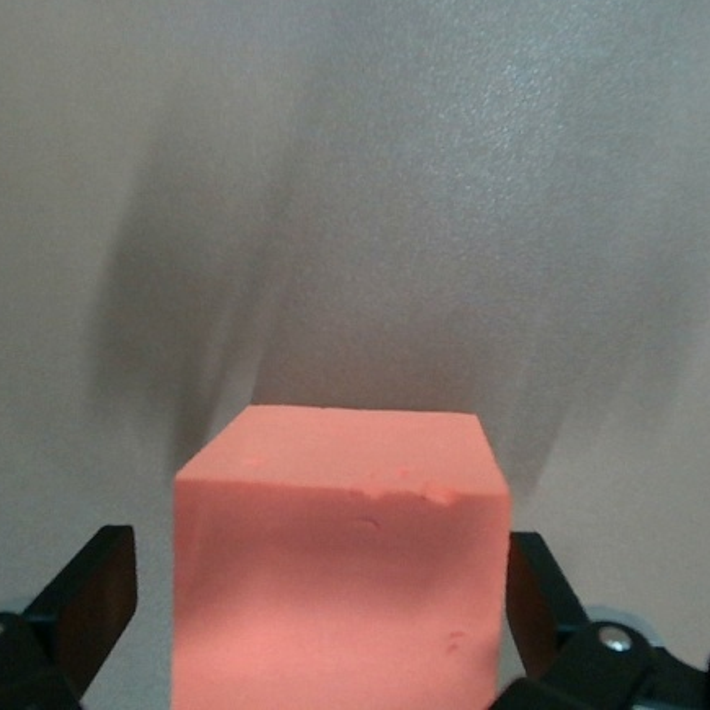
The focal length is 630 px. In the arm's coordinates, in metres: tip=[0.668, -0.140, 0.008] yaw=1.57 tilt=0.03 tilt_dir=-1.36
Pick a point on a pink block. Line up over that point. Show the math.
Pink block: at (341, 534)
Where the gripper would land: (322, 564)
Offset right in the picture: about 0.008 m
Offset up in the picture: about 0.029 m
Picture right, in the arm's axes = (cos(yaw), sin(yaw)) = (cos(1.57), sin(1.57)) = (0.001, 1.000)
Picture up, in the arm's axes = (-sin(yaw), cos(yaw)) = (-1.000, 0.001)
Move = offset right * picture right + offset up * picture up = 0.008 * (0.001, 1.000) + 0.029 * (-1.000, 0.001) = (-0.029, 0.008) m
New position = tip + move = (0.668, -0.140) + (-0.029, 0.008) = (0.639, -0.132) m
Length of the move = sqrt((-0.029)^2 + 0.008^2) = 0.030 m
Already lined up (within 0.02 m)? 0.030 >= 0.02, so no
